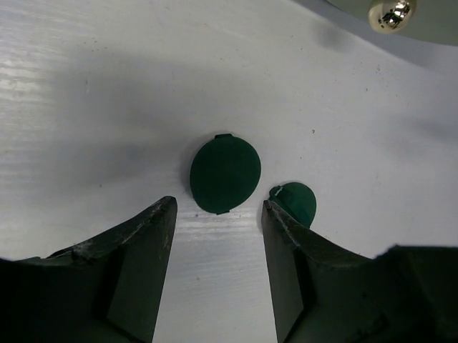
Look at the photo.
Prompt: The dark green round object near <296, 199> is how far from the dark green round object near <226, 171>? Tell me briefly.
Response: Estimated: 70 millimeters.

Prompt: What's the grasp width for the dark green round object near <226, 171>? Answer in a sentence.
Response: I'd say 52 millimeters.

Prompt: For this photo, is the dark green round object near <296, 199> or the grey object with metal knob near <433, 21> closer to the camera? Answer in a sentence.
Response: The grey object with metal knob is closer.

